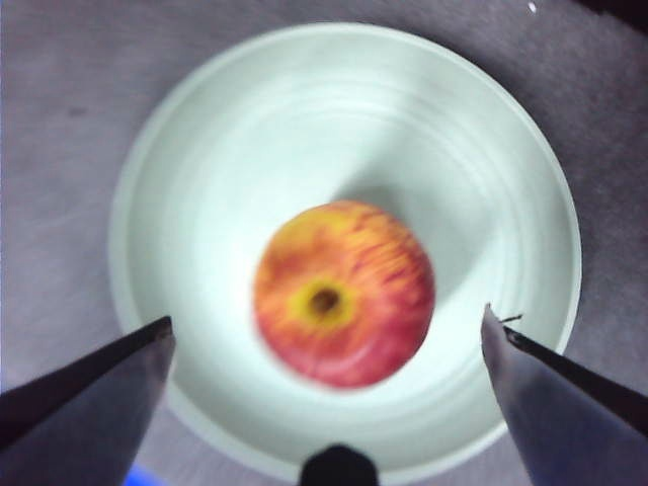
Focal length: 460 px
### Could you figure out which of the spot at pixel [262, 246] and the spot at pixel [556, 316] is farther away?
The spot at pixel [262, 246]

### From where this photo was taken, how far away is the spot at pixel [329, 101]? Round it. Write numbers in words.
Twenty-one centimetres

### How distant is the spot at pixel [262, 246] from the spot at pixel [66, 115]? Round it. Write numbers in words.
Twelve centimetres

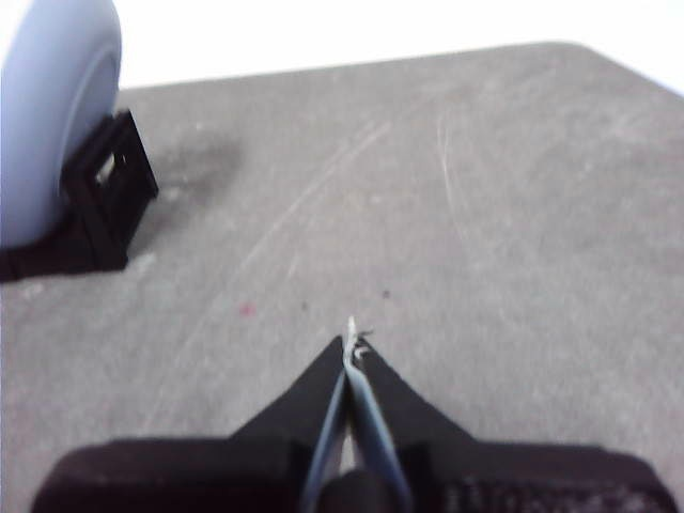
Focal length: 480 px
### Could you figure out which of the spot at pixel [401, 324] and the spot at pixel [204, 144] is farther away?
The spot at pixel [204, 144]

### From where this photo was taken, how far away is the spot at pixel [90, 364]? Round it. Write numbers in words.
Twenty-eight centimetres

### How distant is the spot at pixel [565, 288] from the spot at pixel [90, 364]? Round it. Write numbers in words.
Twenty-nine centimetres

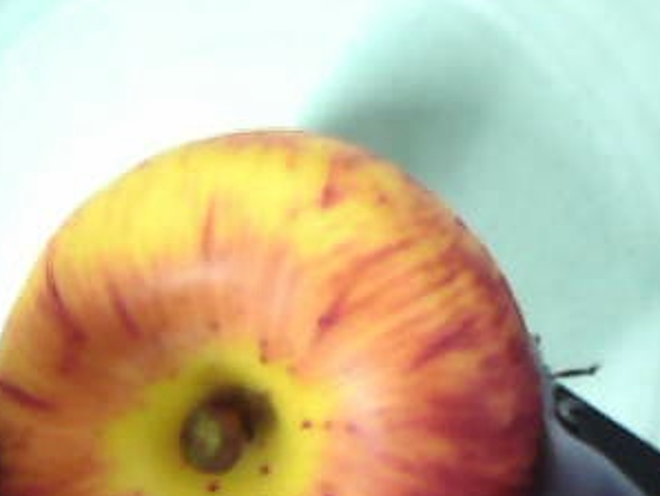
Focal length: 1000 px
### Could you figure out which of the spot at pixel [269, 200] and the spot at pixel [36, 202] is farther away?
The spot at pixel [36, 202]

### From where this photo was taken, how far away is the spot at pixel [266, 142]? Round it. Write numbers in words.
Twelve centimetres

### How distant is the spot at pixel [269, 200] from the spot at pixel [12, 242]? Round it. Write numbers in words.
Ten centimetres

